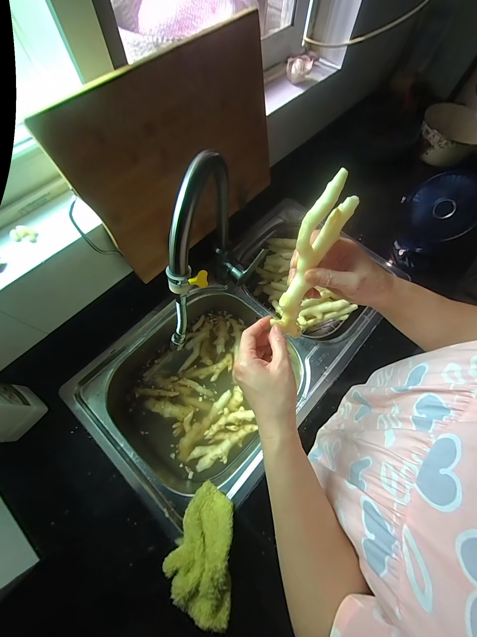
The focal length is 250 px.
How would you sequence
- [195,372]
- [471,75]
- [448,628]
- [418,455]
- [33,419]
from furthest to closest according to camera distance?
[471,75], [195,372], [33,419], [418,455], [448,628]

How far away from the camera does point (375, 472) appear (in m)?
0.254

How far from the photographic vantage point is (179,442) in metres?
0.599

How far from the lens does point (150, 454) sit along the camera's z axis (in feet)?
1.893

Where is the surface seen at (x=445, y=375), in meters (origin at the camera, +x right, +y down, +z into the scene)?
(0.214, 0.059, 0.263)

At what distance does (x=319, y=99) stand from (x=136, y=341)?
2.713 ft

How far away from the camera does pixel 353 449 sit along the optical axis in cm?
31.6

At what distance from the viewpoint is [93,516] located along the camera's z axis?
433 mm

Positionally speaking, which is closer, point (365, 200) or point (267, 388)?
point (267, 388)

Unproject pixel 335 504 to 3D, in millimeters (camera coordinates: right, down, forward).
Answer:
(105, 201, 276)

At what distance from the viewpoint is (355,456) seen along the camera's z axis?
30.5 centimetres

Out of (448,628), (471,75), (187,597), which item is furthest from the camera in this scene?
(471,75)

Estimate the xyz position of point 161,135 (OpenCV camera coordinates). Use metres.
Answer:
(-0.122, -0.289, 0.398)

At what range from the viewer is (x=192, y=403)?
2.078 feet

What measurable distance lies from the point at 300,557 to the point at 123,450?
0.378m

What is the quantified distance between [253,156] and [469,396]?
0.575 metres

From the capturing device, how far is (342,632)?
0.675 feet

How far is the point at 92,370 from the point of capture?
540 millimetres

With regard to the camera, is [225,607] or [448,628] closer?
[448,628]

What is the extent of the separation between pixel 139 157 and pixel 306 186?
27.94 inches

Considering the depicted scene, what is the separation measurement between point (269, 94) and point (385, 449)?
0.755 m

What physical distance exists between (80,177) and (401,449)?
507 mm

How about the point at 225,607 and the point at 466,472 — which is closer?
the point at 466,472
